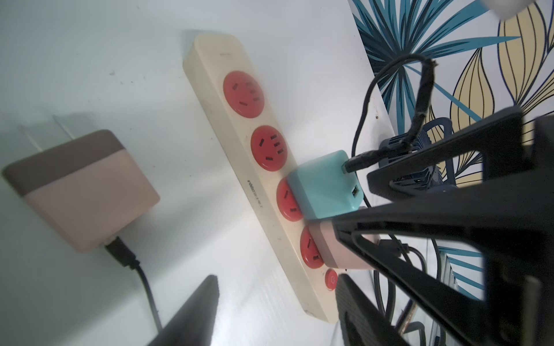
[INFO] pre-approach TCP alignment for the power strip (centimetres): left by 4 / up by 9
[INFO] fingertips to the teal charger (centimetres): right by 4 / up by 1 / forward by 6
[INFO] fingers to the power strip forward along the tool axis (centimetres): 10
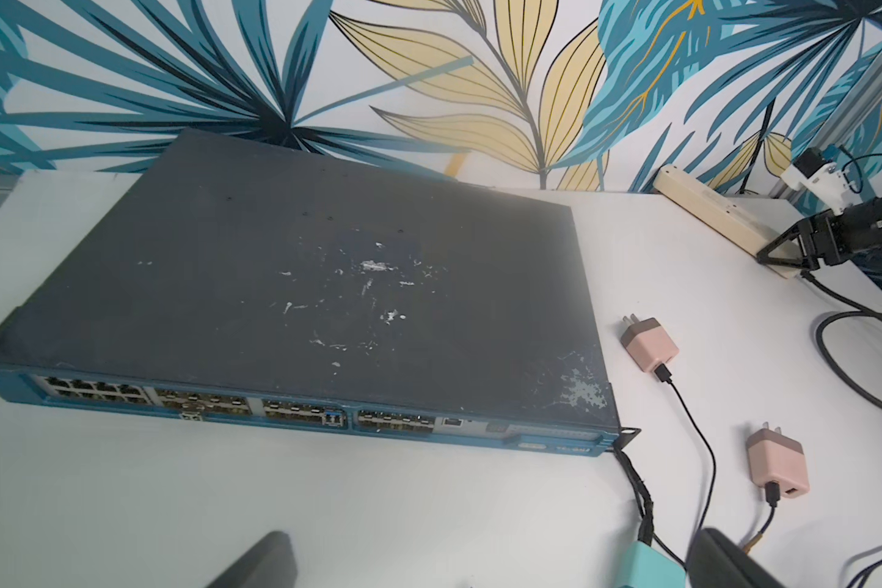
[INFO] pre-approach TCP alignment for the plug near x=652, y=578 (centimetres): right by 11 / down by 19
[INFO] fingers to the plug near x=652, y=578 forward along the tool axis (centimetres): 11
